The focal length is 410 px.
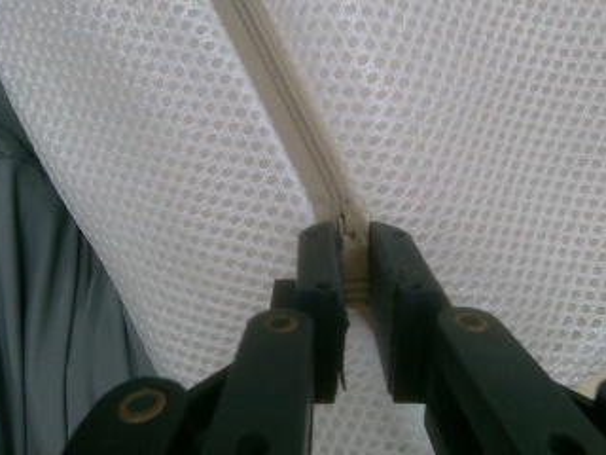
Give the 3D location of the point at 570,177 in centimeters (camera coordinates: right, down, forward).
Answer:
(7.7, -1.4, 11.6)

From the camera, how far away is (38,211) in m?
0.216

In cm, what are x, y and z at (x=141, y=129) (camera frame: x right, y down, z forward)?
(-4.2, -2.5, 10.7)

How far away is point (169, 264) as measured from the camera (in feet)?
0.370

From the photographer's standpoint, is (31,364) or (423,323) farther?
(31,364)

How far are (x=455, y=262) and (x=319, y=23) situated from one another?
0.073 metres

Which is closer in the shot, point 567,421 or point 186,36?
point 567,421

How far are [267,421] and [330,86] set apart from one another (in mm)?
81

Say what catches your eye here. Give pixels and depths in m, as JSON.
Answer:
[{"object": "zipper", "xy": [290, 122], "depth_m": 0.102}]

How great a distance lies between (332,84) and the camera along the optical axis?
0.341 feet

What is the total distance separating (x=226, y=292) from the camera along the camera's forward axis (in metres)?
0.109

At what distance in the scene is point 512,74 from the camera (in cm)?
11.4

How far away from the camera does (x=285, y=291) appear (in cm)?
8.4

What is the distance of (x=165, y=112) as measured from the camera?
4.07 inches

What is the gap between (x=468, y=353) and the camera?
0.060 meters

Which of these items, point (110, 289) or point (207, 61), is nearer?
point (207, 61)

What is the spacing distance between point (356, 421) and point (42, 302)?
0.185 metres
